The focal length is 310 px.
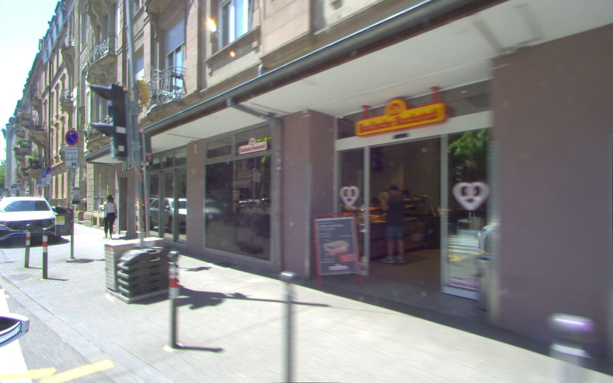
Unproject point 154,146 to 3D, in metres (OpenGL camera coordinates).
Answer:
(-4.61, 1.49, -9.46)

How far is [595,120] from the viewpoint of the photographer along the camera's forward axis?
293 centimetres

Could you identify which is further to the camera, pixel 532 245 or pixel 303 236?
pixel 303 236

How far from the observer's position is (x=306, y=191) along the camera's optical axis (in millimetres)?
5892

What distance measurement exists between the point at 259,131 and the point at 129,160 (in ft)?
9.57

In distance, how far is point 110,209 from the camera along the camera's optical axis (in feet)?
40.7

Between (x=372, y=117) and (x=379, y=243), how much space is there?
9.06 ft

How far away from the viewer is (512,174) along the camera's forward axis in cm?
335

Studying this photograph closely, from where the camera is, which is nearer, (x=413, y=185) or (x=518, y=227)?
(x=518, y=227)

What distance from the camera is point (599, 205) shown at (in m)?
2.92

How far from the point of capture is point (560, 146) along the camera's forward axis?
3.08 metres

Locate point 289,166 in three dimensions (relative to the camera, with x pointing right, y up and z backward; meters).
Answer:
(-0.33, 0.56, -5.90)

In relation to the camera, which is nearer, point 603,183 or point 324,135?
point 603,183

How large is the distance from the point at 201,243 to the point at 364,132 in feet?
17.4

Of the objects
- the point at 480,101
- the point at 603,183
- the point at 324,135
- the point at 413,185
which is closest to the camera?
the point at 603,183

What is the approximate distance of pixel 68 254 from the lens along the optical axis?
336 inches

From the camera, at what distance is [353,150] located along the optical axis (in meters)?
5.68

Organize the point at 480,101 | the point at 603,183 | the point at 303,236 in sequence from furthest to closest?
the point at 303,236
the point at 480,101
the point at 603,183

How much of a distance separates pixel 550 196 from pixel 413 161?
602cm

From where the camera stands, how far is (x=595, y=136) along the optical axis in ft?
9.49

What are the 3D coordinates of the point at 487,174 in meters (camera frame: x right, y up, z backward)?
(2.03, 0.25, -3.52)

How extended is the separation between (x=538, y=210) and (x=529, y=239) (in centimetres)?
30

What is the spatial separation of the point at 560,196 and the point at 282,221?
4.21 metres
